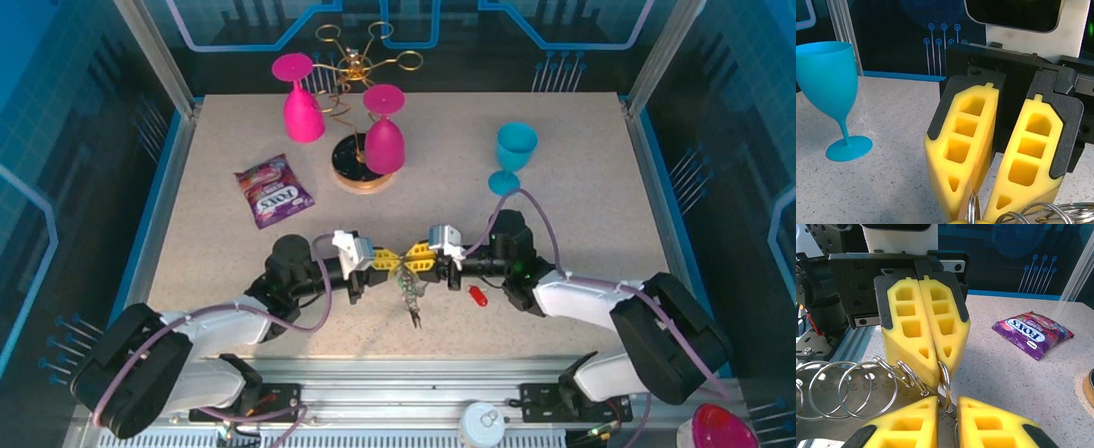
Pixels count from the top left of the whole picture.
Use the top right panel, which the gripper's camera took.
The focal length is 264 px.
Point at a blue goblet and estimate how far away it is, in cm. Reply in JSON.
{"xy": [823, 80], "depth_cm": 34.1}
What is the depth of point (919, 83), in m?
0.70
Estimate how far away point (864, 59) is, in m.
0.81
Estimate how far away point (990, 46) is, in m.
0.14
